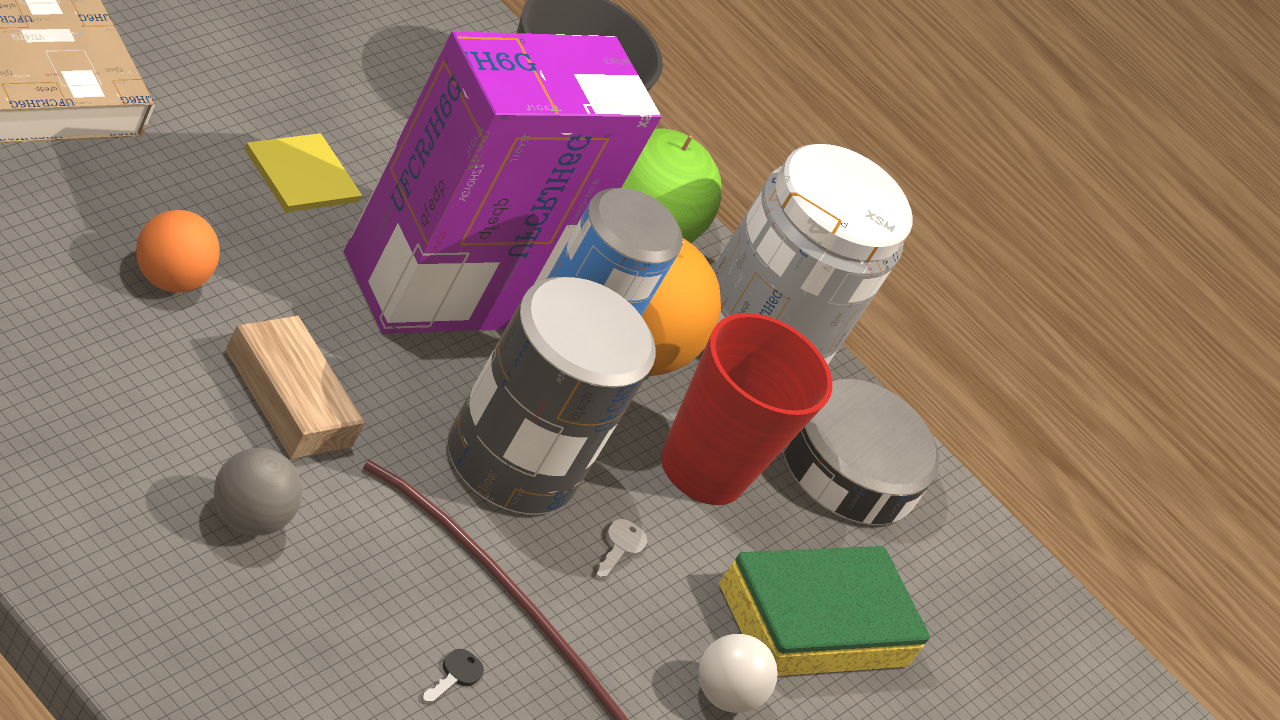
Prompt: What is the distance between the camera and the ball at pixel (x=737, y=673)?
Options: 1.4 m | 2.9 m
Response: 1.4 m

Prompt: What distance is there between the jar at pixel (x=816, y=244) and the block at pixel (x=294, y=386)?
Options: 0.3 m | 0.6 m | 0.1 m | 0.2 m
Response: 0.3 m

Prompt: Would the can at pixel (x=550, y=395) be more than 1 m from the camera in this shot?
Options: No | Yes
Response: Yes

